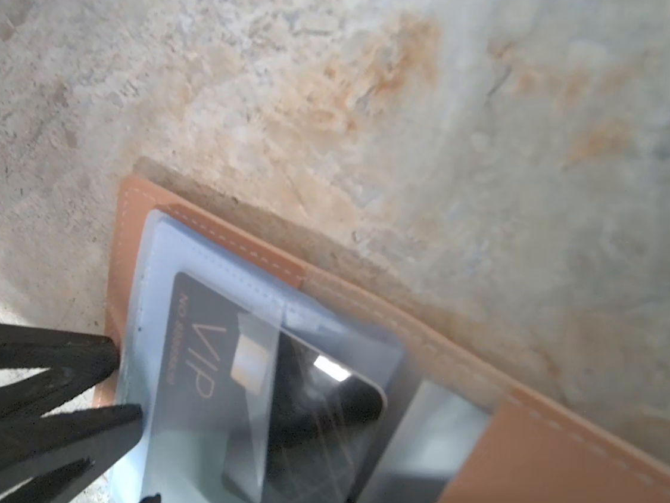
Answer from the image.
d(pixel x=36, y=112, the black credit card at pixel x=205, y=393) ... 10.8 centimetres
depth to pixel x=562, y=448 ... 8.4 centimetres
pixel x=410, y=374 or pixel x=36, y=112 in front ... pixel x=410, y=374
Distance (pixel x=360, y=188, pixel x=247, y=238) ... 3.0 centimetres
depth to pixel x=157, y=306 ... 11.2 centimetres
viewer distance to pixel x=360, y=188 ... 9.0 centimetres
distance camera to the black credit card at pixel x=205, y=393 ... 10.8 centimetres
